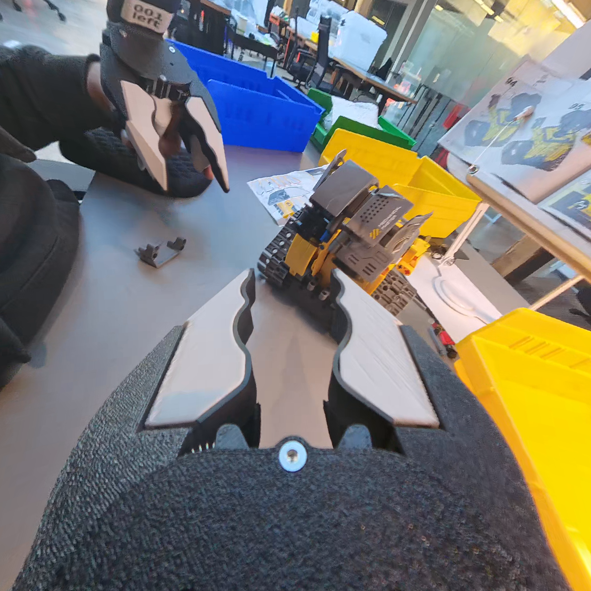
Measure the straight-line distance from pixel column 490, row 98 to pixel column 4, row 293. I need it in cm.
About 57.2 cm.

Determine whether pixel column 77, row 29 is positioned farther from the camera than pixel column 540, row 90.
Yes.

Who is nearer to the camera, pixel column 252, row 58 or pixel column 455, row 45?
Pixel column 252, row 58.

